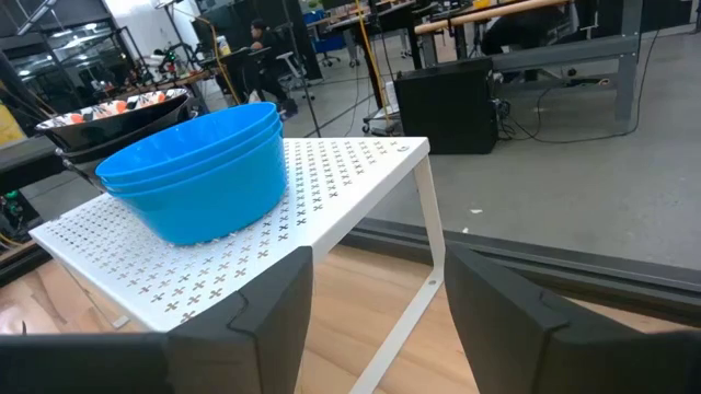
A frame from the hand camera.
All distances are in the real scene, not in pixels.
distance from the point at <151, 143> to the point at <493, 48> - 295cm.
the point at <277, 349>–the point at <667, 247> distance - 190cm.
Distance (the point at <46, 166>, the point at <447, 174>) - 216cm.
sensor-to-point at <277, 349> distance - 7cm.
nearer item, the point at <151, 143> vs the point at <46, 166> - The point at <151, 143>.
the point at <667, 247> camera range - 143cm.
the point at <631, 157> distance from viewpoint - 204cm.
